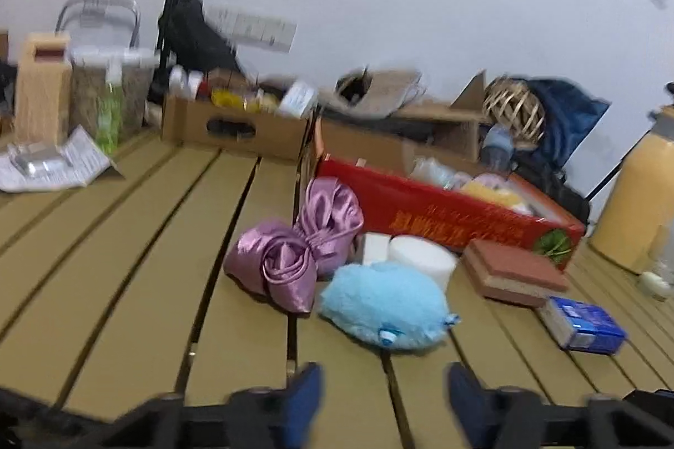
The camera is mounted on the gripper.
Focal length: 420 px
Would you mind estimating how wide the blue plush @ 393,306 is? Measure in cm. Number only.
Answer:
8.6
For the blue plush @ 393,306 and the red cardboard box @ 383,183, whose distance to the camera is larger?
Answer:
red cardboard box
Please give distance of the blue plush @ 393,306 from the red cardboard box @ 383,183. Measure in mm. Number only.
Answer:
169
